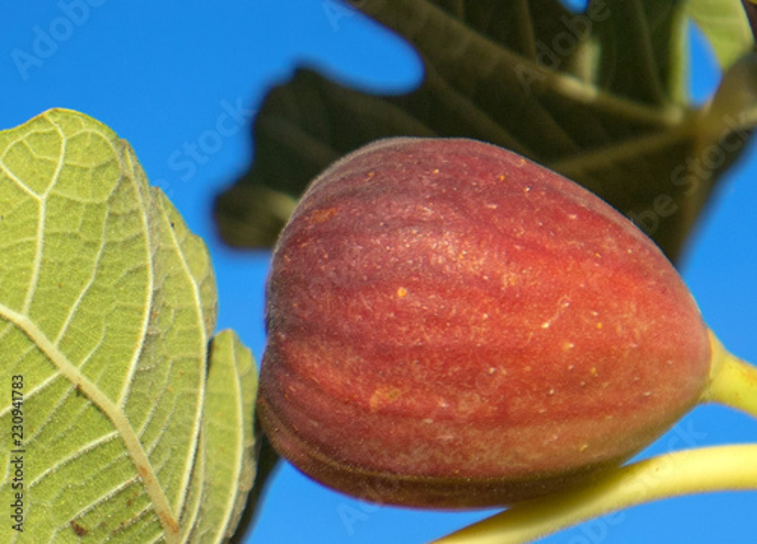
- What's the distance to the ripe fig fruit from the camera position in centimeters? Roughly is fine.
- 14 centimetres
- What's the depth to point (523, 240) in centimeters? Roughly is fine.
- 15 centimetres
- How far does the camera sit from point (141, 212) in centimeters? Roughly is fine.
- 15 centimetres
- Could you check if point (73, 261) is closer to the camera than 6 centimetres? Reply YES or NO.
- NO
- Point (141, 212) from the ripe fig fruit at pixel (468, 329), distance in centimeters? Roughly is fine.
- 4 centimetres
- Report the depth value at point (118, 350). I need it in centimeters. Roughly is fine.
- 15 centimetres
